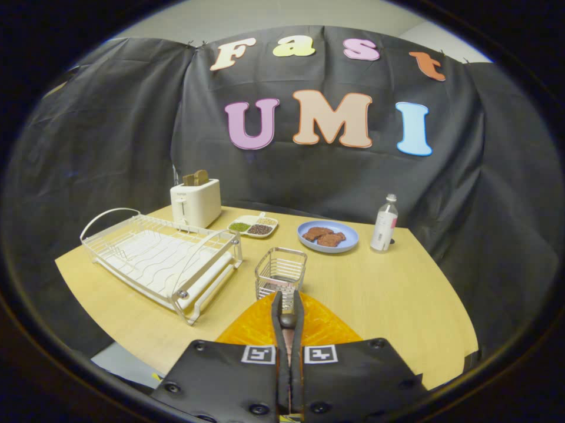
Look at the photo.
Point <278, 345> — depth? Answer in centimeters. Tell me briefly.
Close to 6.9 centimeters.
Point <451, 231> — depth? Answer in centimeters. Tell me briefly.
Close to 68.5 centimeters.
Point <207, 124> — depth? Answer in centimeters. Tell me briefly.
Close to 94.6 centimeters.
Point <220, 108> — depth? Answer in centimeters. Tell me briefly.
Close to 89.6 centimeters.
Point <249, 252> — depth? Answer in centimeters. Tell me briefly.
Close to 55.7 centimeters.
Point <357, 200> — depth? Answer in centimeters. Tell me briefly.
Close to 86.1 centimeters.
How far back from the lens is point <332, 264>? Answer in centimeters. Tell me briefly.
Maybe 50.3 centimeters.
